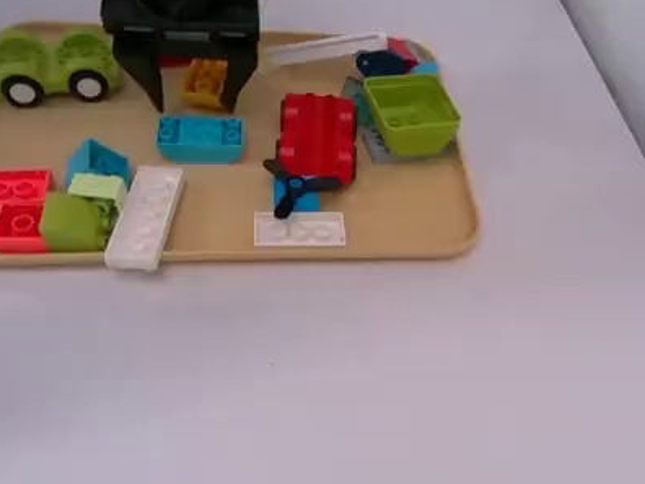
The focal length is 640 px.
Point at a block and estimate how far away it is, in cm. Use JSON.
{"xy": [188, 139], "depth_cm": 48.2}
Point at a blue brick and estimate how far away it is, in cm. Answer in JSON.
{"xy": [93, 157], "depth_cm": 45.2}
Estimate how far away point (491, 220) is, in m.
0.512
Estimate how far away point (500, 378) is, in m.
0.430
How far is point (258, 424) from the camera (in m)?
0.387
